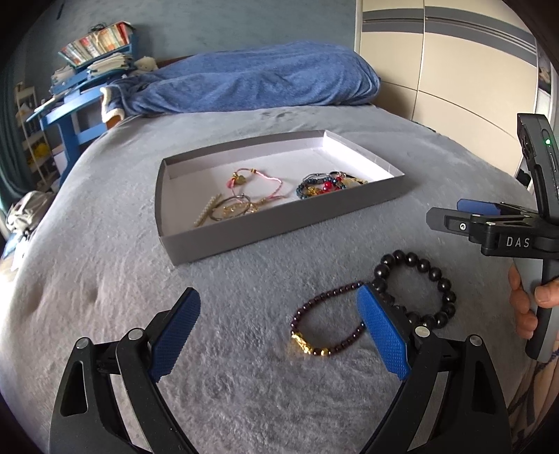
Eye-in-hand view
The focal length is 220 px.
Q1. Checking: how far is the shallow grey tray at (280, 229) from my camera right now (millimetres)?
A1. 199 millimetres or so.

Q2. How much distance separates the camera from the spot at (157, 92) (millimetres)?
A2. 688 millimetres or so.

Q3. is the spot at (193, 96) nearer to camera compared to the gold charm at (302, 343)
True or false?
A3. False

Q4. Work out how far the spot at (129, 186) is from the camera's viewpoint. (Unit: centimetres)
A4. Looks like 28.6 centimetres.

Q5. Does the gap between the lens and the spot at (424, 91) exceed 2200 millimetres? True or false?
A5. False

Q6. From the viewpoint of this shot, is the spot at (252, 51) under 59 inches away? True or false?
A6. True

